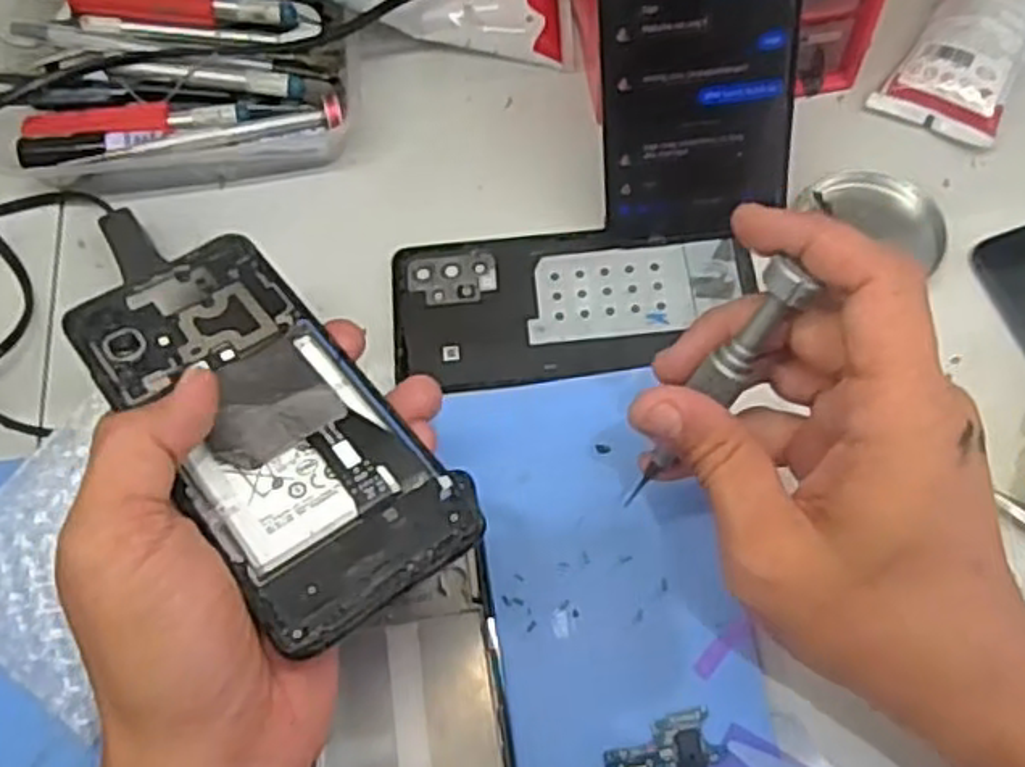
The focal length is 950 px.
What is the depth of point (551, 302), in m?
0.41
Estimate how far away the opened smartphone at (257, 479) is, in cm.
31.9
